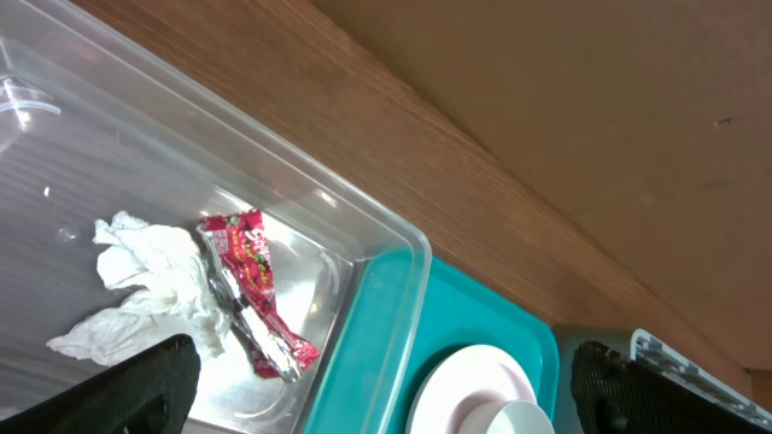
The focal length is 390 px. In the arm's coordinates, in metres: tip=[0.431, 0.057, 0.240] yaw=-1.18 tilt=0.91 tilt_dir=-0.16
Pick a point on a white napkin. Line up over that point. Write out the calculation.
White napkin: at (151, 258)
Spot straight below the gripper: (205, 337)
Offset right in the image ≈ -0.042 m
Offset up in the image ≈ 0.052 m
Image right, in the arm's axes = (cos(yaw), sin(yaw)) = (cos(-1.18), sin(-1.18)) = (0.381, -0.925)
Image up, in the arm's axes = (-sin(yaw), cos(yaw)) = (0.925, 0.381)
Move = offset right × image right + offset up × image up = -0.042 × (0.381, -0.925) + 0.052 × (0.925, 0.381) = (0.032, 0.059) m
Goal = tip + move = (0.431, 0.057) + (0.032, 0.059) = (0.463, 0.116) m
Length of the move = √(0.032² + 0.059²) = 0.067 m
Lined up before the move (within 0.02 m)? 0.067 ≥ 0.02, so no
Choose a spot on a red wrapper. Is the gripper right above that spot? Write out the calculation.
Red wrapper: at (237, 229)
Spot straight below the gripper: (205, 337)
Offset right in the image ≈ 0.010 m
Offset up in the image ≈ 0.078 m
Image right, in the arm's axes = (cos(yaw), sin(yaw)) = (cos(-1.18), sin(-1.18)) = (0.381, -0.925)
Image up, in the arm's axes = (-sin(yaw), cos(yaw)) = (0.925, 0.381)
Move = offset right × image right + offset up × image up = 0.010 × (0.381, -0.925) + 0.078 × (0.925, 0.381) = (0.076, 0.020) m
Goal = tip + move = (0.431, 0.057) + (0.076, 0.020) = (0.507, 0.077) m
Length of the move = √(0.076² + 0.020²) = 0.079 m
Lined up (within 0.02 m)? 0.079 ≥ 0.02, so no
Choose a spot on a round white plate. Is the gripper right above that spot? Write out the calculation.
Round white plate: at (478, 377)
Spot straight below the gripper: (205, 337)
Offset right in the image ≈ 0.281 m
Offset up in the image ≈ -0.042 m
Image right, in the arm's axes = (cos(yaw), sin(yaw)) = (cos(-1.18), sin(-1.18)) = (0.381, -0.925)
Image up, in the arm's axes = (-sin(yaw), cos(yaw)) = (0.925, 0.381)
Move = offset right × image right + offset up × image up = 0.281 × (0.381, -0.925) + (-0.042) × (0.925, 0.381) = (0.068, -0.276) m
Goal = tip + move = (0.431, 0.057) + (0.068, -0.276) = (0.499, -0.219) m
Length of the move = √(0.068² + (-0.276)²) = 0.284 m
Lined up (within 0.02 m)? 0.284 ≥ 0.02, so no
